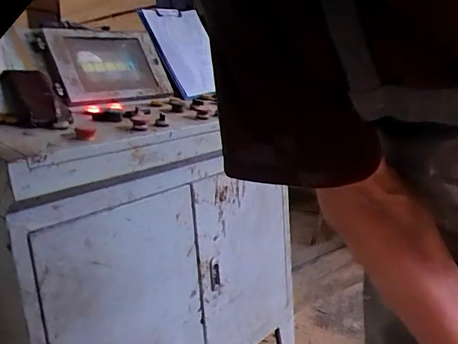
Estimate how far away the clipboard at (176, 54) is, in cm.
130.4
